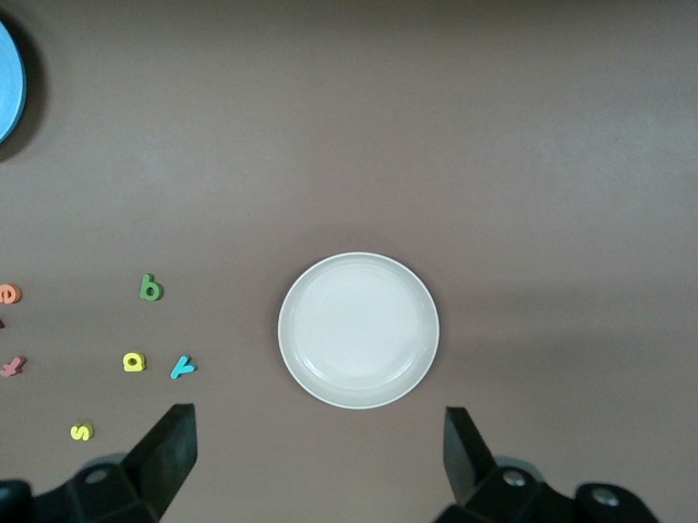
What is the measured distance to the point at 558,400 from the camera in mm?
549

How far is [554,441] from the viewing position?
0.555 metres

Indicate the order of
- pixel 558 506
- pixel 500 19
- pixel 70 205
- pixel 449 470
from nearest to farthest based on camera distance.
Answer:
pixel 558 506 < pixel 449 470 < pixel 500 19 < pixel 70 205

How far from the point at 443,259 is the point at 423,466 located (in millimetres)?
280

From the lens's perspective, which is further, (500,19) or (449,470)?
(500,19)

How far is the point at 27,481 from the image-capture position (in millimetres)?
576

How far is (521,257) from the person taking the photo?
0.531m

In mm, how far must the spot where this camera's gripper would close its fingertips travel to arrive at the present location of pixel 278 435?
442

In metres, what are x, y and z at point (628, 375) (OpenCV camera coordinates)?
(0.360, 0.146, 0.544)

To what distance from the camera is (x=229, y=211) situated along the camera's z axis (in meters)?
0.532

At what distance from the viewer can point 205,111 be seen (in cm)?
51.9

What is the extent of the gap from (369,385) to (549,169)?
1.157 feet

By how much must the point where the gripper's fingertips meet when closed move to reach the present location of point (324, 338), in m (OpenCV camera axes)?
(-0.024, 0.036, 0.376)

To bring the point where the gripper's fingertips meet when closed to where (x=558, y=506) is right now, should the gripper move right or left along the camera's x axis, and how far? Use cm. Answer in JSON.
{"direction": "right", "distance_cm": 6.1}

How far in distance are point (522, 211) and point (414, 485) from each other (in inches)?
15.29

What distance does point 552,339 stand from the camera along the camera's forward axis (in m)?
0.541

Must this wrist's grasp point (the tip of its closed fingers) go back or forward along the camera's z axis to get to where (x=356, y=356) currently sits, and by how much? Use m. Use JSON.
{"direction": "forward", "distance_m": 0.379}

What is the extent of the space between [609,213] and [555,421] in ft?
0.911

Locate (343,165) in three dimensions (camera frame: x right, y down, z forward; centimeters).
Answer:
(-1.1, -12.2, 52.3)

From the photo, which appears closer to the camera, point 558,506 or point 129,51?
point 558,506

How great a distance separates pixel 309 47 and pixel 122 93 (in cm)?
23.8

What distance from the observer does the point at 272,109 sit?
0.518 metres

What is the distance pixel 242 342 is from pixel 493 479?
482 millimetres

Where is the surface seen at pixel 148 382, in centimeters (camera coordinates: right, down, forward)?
(-27.0, 16.0, 55.8)

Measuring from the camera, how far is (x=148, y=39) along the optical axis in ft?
1.681

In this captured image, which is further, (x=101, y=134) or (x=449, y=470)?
(x=101, y=134)

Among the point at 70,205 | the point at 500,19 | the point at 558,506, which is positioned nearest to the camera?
the point at 558,506
